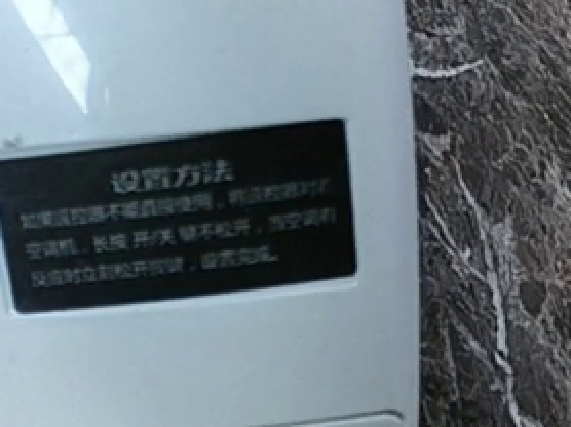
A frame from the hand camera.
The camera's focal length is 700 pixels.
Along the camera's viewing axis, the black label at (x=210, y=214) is 7.1 centimeters out.
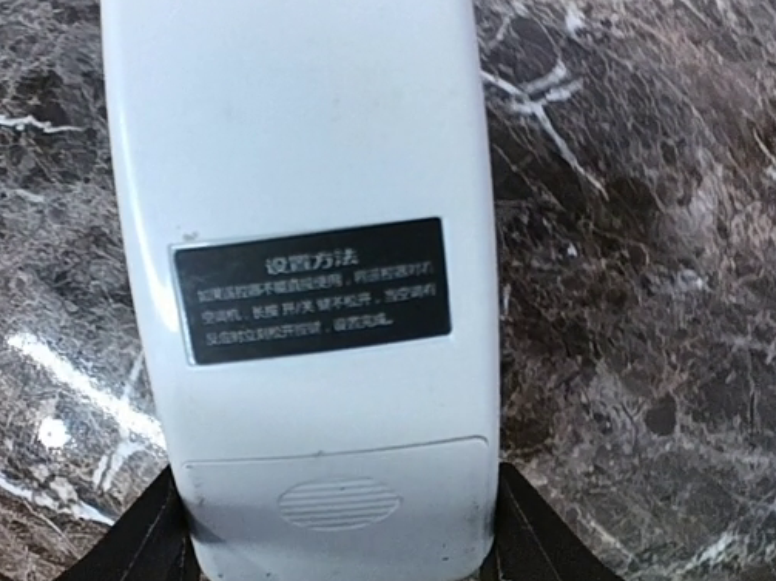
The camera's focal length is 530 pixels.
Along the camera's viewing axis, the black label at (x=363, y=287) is 7.0 centimeters out.
